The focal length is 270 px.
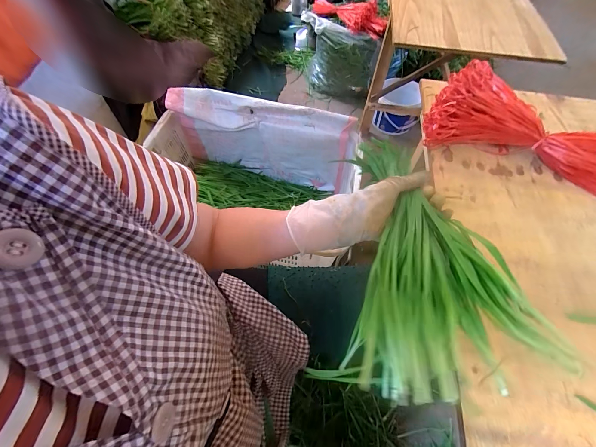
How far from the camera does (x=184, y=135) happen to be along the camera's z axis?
101.1cm

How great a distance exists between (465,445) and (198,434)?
0.27m

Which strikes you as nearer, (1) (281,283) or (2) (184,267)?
(2) (184,267)

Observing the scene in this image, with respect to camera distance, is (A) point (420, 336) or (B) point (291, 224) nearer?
(A) point (420, 336)

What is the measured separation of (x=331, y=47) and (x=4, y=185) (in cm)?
161.8

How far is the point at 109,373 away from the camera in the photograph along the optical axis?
0.587ft

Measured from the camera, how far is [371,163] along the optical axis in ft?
1.37

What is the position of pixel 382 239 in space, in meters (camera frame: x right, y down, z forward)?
(0.096, 0.018, 0.303)

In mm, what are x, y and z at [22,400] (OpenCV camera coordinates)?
(-159, 102, 155)

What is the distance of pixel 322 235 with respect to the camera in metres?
0.33

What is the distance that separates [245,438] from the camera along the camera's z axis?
1.225ft

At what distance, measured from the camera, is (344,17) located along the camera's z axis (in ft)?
4.35

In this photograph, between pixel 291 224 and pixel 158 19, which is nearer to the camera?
pixel 291 224

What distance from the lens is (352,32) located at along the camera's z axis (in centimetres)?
129.2

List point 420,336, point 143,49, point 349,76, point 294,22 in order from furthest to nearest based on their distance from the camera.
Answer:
1. point 294,22
2. point 349,76
3. point 143,49
4. point 420,336

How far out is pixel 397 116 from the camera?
130.5cm

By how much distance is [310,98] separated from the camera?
5.452ft

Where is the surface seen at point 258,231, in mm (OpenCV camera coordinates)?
(-53, 11, 360)

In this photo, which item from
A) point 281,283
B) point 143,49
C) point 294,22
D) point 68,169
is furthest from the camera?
point 294,22

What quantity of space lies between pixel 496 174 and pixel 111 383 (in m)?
0.60

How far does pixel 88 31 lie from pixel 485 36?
51.78 inches

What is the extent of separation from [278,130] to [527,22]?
2.707 ft

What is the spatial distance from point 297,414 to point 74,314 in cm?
75.8
